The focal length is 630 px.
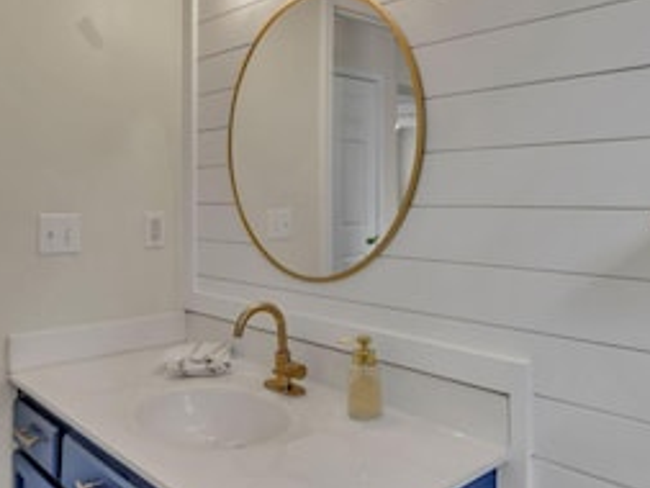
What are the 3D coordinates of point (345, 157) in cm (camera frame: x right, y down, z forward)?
(6, -21, 152)

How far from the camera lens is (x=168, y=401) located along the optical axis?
1634 mm

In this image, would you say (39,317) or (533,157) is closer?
(533,157)

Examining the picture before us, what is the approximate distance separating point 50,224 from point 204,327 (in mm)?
550

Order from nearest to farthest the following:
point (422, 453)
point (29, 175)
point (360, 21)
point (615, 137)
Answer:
point (615, 137) → point (422, 453) → point (360, 21) → point (29, 175)

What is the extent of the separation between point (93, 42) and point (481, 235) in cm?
133

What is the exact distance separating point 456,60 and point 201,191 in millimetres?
1054

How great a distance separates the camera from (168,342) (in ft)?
6.94

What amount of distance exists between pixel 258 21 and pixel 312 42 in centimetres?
27

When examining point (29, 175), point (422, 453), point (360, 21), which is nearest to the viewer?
point (422, 453)

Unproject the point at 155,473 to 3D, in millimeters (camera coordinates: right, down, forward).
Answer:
(-292, 401, 1162)

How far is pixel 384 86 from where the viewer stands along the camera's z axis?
1399mm

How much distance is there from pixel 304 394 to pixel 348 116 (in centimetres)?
69

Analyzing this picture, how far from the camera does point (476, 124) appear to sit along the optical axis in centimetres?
123

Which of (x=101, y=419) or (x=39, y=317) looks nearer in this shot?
(x=101, y=419)

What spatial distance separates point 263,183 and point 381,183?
47cm

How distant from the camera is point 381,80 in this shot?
55.2 inches

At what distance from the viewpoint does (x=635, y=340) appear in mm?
1014

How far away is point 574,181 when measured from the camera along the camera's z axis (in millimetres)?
1078

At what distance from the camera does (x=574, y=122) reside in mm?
1070

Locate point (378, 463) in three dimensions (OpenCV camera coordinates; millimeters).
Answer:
(105, 398, 1172)

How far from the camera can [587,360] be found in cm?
108
